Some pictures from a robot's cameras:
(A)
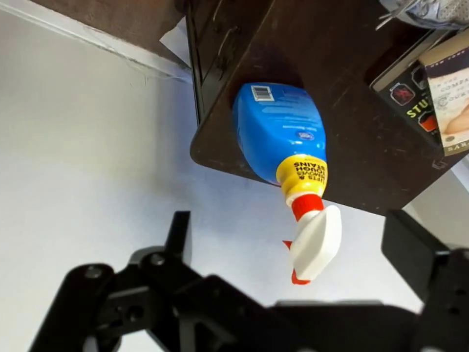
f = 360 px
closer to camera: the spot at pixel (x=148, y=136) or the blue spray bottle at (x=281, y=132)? the blue spray bottle at (x=281, y=132)
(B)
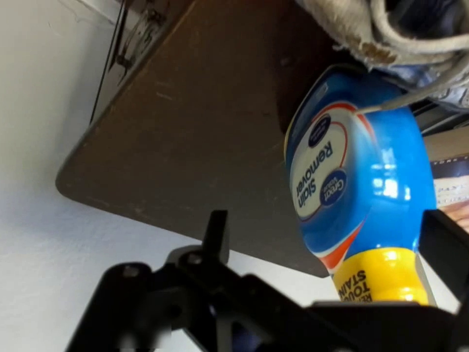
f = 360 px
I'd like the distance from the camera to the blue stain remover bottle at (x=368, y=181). 21.0 centimeters
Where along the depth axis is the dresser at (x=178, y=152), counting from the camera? 35.9 centimeters
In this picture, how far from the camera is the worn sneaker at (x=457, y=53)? 15.7 centimeters
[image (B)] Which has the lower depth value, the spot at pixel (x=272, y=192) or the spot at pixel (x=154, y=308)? the spot at pixel (x=154, y=308)
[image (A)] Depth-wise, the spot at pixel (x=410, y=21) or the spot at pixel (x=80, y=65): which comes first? the spot at pixel (x=410, y=21)
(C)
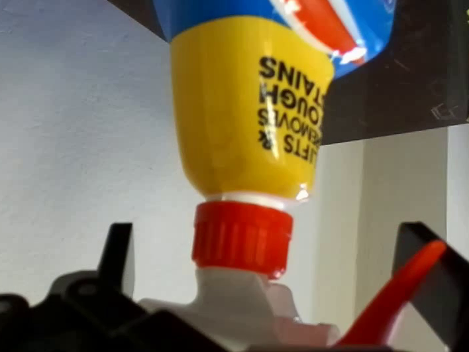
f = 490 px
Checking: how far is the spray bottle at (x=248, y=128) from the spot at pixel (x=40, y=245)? 51.6 centimeters
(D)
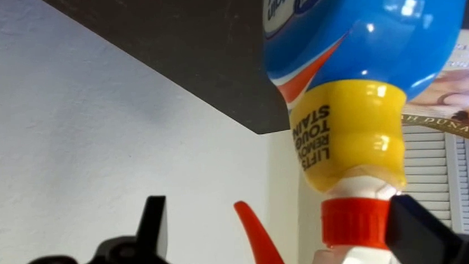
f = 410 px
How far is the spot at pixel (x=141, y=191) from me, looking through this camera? 79.2 centimeters
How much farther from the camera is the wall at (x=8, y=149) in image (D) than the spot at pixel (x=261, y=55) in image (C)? 42.6 centimeters
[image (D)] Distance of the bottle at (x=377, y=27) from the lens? 20.5 centimeters
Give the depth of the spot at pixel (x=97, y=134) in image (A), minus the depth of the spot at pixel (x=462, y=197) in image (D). -70.4 centimeters
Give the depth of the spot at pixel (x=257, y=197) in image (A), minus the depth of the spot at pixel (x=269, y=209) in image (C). 87.2 centimeters
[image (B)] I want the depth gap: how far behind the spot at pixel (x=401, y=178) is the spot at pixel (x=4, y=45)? 55.1 centimeters
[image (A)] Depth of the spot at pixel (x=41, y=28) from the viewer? 107.4 centimeters
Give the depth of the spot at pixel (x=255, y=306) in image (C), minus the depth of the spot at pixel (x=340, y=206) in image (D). -6.1 centimeters
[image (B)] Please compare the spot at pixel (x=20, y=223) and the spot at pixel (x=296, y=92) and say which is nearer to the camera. the spot at pixel (x=296, y=92)
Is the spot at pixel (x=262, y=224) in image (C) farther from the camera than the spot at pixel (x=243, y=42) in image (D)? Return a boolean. false
